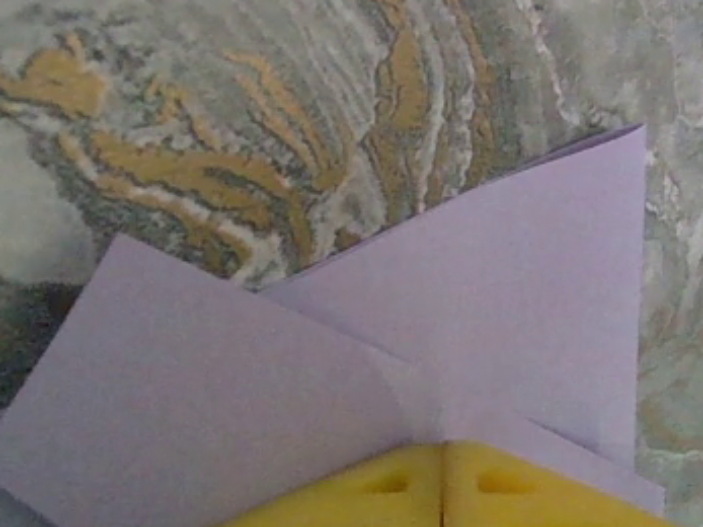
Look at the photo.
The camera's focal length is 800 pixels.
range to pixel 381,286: 8.1 centimeters
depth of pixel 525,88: 8.5 centimeters
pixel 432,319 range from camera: 8.7 centimeters
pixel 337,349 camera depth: 7.9 centimeters
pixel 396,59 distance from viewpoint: 7.3 centimeters
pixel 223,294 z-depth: 6.9 centimeters
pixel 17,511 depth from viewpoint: 6.7 centimeters
